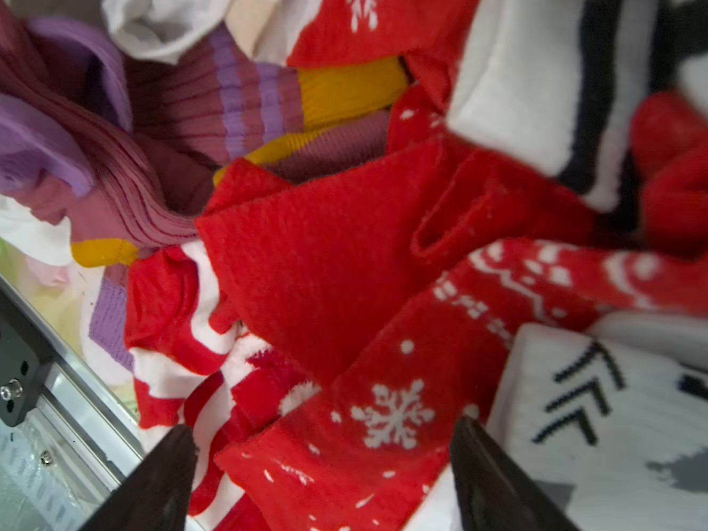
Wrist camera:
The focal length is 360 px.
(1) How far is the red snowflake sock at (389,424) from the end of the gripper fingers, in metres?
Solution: 0.02 m
